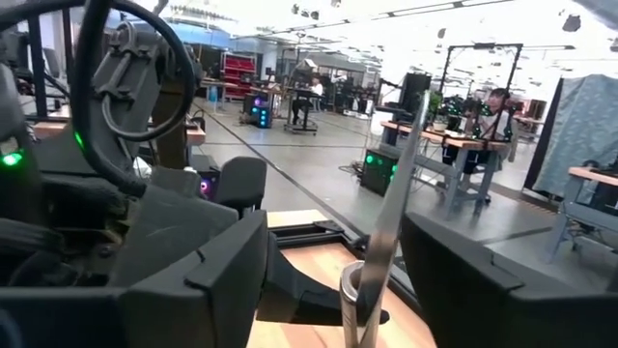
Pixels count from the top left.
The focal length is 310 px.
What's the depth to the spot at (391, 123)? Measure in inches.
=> 153.5
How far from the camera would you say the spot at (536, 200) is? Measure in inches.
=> 165.7
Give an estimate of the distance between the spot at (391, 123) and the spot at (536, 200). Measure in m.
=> 2.298
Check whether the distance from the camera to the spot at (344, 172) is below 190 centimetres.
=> No.
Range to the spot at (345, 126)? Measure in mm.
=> 6149
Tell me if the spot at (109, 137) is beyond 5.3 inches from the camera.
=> Yes.
